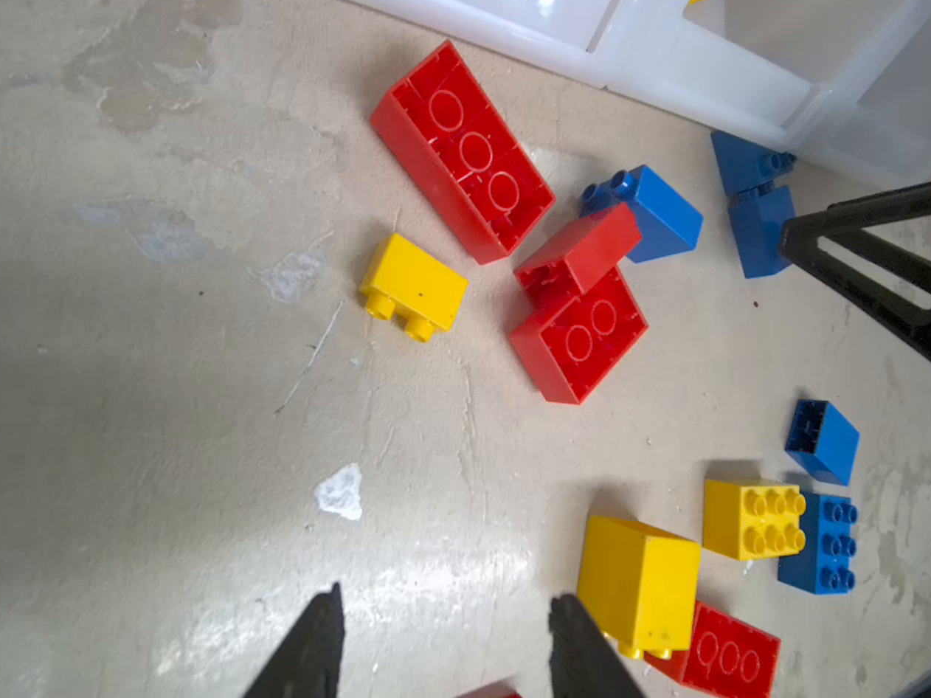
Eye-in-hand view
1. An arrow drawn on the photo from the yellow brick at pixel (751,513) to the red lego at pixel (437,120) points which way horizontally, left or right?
left
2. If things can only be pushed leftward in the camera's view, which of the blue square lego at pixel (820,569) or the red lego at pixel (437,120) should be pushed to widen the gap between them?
the red lego
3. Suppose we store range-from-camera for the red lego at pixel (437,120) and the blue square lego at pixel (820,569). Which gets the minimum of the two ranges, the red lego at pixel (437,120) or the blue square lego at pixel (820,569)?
the red lego
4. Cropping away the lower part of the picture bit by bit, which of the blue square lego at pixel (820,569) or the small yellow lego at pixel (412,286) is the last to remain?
the small yellow lego
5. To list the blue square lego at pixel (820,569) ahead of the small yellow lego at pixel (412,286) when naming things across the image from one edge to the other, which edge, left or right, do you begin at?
right
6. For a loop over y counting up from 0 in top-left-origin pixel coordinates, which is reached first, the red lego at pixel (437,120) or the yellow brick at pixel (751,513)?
the red lego
